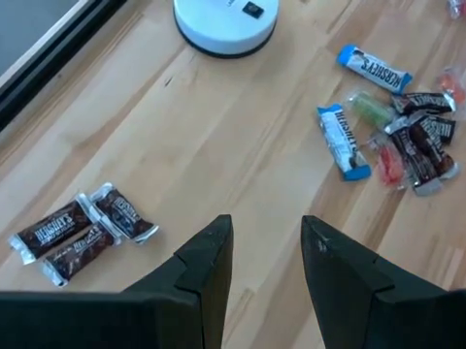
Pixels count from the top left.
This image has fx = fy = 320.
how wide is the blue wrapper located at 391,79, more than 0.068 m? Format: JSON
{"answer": false}
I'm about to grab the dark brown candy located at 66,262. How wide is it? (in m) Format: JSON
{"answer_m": 0.026}
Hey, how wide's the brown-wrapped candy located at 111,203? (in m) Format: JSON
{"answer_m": 0.025}
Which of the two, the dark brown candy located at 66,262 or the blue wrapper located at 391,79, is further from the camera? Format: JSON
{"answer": "blue wrapper"}
